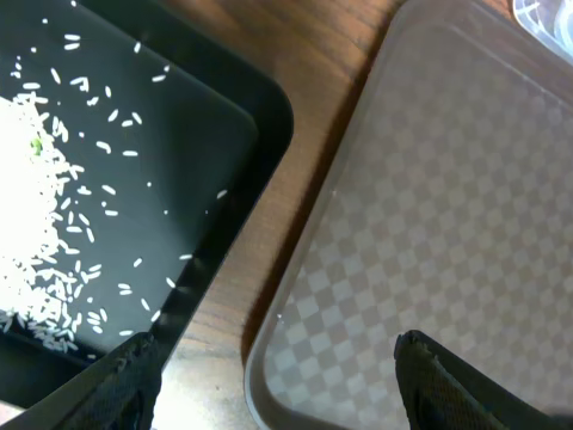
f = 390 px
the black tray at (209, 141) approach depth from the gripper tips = 15 cm
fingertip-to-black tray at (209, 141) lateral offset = Left 4 cm
